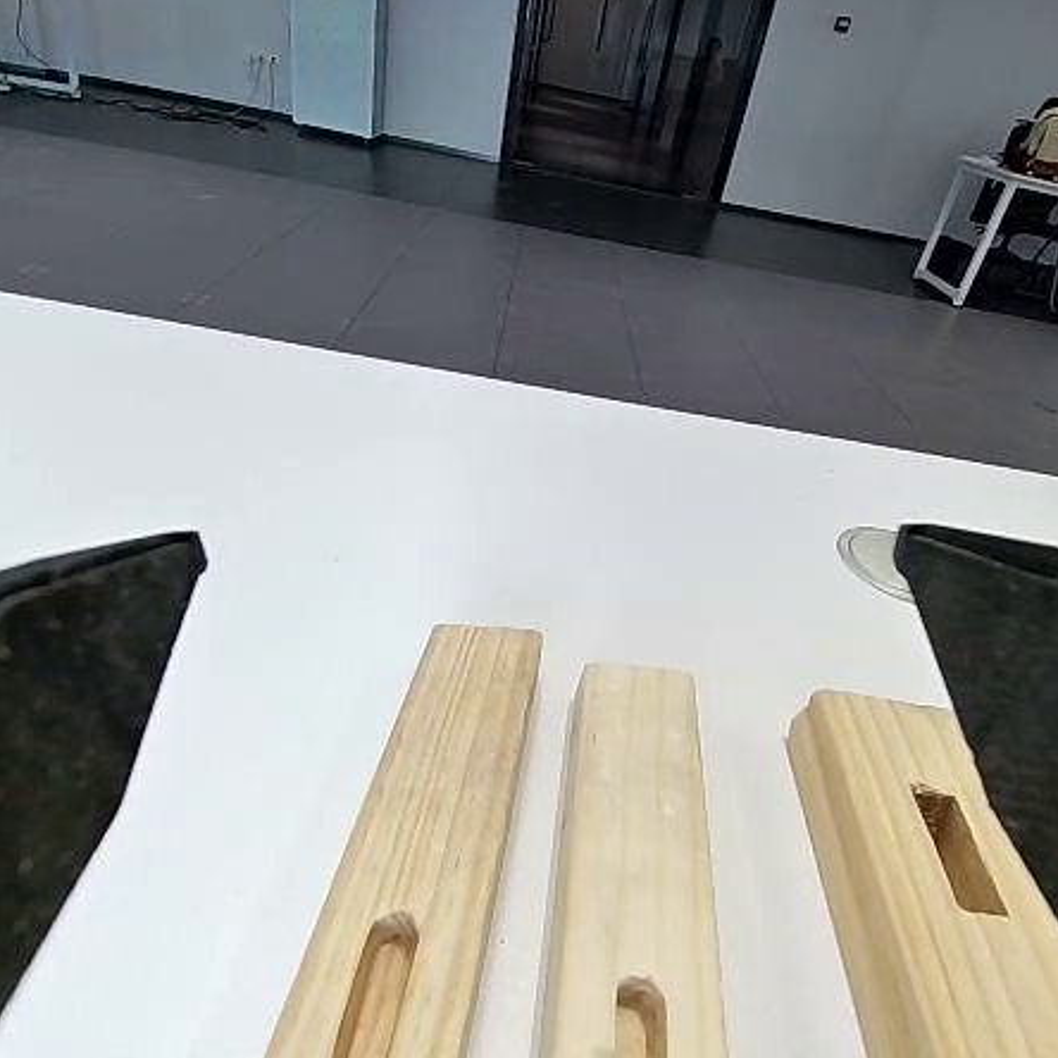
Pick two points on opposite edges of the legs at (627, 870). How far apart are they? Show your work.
Real size ≈ 4.0 cm
Opposite edges: (556, 870), (711, 870)
Size in pixels = 711 - 556 = 155 px
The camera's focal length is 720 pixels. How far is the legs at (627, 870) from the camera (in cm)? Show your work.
Depth = focal length · real size / size in pixels = 720 · 4.0 / 155 = 18.6 cm
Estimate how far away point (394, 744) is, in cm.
20.9
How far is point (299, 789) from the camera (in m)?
0.204
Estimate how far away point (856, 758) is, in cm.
22.2
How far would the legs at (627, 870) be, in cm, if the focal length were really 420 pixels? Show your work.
Depth = focal length · real size / size in pixels = 420 · 4.0 / 155 = 10.8 cm
